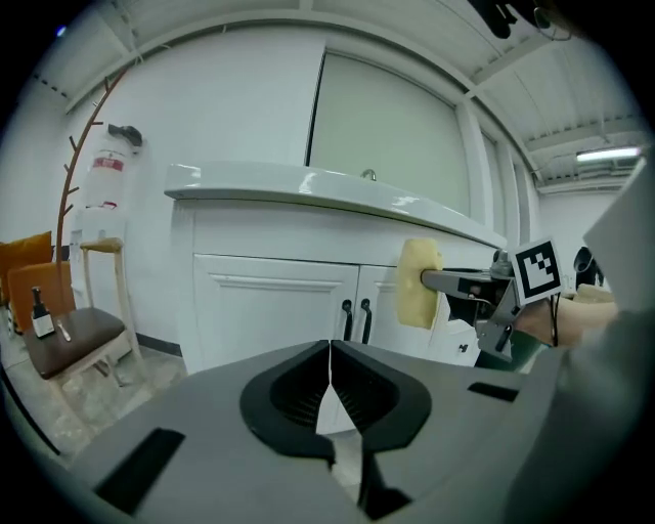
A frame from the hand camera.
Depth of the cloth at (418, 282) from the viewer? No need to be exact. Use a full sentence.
Seen from the camera, the cloth at (418, 282) lies at a depth of 23 cm.
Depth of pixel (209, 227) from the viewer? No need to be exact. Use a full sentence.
Seen from the camera, pixel (209, 227) lies at a depth of 21 cm.
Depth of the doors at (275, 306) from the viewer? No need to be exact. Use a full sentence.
Seen from the camera, the doors at (275, 306) lies at a depth of 25 cm.
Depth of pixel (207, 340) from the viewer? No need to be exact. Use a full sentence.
Seen from the camera, pixel (207, 340) lies at a depth of 23 cm.
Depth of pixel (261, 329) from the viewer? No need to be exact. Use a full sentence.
Seen from the camera, pixel (261, 329) lies at a depth of 25 cm.
